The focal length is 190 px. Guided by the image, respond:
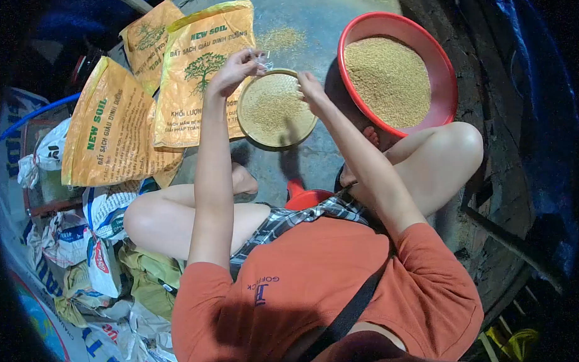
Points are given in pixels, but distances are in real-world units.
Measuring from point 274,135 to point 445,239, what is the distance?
3.017 feet

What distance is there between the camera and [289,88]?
595 mm

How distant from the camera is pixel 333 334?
140 mm

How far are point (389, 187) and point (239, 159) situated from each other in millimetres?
504

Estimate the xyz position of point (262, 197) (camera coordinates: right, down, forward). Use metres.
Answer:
(-0.094, 0.059, 0.670)

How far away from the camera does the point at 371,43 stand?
516mm

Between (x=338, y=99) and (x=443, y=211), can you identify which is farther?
(x=443, y=211)

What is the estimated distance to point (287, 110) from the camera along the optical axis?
0.605m

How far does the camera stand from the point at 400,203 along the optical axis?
26.8 cm

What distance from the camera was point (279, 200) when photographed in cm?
66.4

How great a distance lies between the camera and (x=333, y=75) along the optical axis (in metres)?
0.587

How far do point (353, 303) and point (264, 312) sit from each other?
0.100 metres

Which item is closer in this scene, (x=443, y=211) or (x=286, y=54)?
(x=286, y=54)

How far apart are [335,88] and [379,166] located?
0.404m

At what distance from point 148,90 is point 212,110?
0.643m

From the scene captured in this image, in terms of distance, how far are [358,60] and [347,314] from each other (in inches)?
24.46

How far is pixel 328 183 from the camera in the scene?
0.652 meters

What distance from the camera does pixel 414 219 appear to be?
0.234 metres

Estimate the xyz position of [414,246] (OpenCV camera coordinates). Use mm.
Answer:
(158, 84, 197)

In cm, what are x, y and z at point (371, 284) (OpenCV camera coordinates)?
(10.2, 13.0, 20.0)
